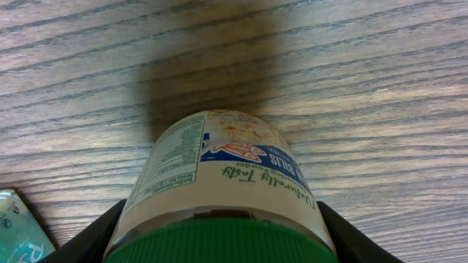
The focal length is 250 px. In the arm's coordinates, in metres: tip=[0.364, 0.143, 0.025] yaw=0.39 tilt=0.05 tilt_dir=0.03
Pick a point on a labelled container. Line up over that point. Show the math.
Labelled container: at (220, 206)
Where the gripper would land: (227, 167)
Error right in the image ~ -0.003 m
Error up in the image ~ 0.029 m, after correcting for the viewing angle (in raw pixels, the point is below the landing spot)
Image right, in the arm's axes = (cos(yaw), sin(yaw)) = (cos(0.39), sin(0.39)) = (0.925, 0.380)
Image up, in the arm's axes = (-sin(yaw), cos(yaw)) = (-0.380, 0.925)
Move = error right * image right + error up * image up = -0.003 * (0.925, 0.380) + 0.029 * (-0.380, 0.925) = (-0.014, 0.026) m
New position = tip + move = (0.364, 0.143) + (-0.014, 0.026) = (0.350, 0.169) m
Length of the move = sqrt((-0.014)**2 + 0.026**2) = 0.030 m
Already lined up (within 0.02 m)? 0.030 >= 0.02, so no
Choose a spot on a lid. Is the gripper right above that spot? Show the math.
Lid: at (224, 240)
Where the gripper would land: (227, 167)
Error right in the image ~ -0.002 m
Error up in the image ~ 0.027 m, after correcting for the viewing angle (in raw pixels, the point is below the landing spot)
Image right, in the arm's axes = (cos(yaw), sin(yaw)) = (cos(0.39), sin(0.39)) = (0.925, 0.380)
Image up, in the arm's axes = (-sin(yaw), cos(yaw)) = (-0.380, 0.925)
Move = error right * image right + error up * image up = -0.002 * (0.925, 0.380) + 0.027 * (-0.380, 0.925) = (-0.012, 0.024) m
New position = tip + move = (0.364, 0.143) + (-0.012, 0.024) = (0.352, 0.167) m
Length of the move = sqrt((-0.012)**2 + 0.024**2) = 0.027 m
Lined up (within 0.02 m)? 0.027 >= 0.02, so no
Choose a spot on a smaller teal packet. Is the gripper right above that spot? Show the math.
Smaller teal packet: at (19, 244)
Where the gripper would land: (227, 167)
Error right in the image ~ -0.099 m
Error up in the image ~ -0.031 m
Image right, in the arm's axes = (cos(yaw), sin(yaw)) = (cos(0.39), sin(0.39)) = (0.925, 0.380)
Image up, in the arm's axes = (-sin(yaw), cos(yaw)) = (-0.380, 0.925)
Move = error right * image right + error up * image up = -0.099 * (0.925, 0.380) + (-0.031) * (-0.380, 0.925) = (-0.080, -0.066) m
New position = tip + move = (0.364, 0.143) + (-0.080, -0.066) = (0.284, 0.077) m
Length of the move = sqrt((-0.080)**2 + (-0.066)**2) = 0.104 m
Lined up (within 0.02 m)? 0.104 >= 0.02, so no
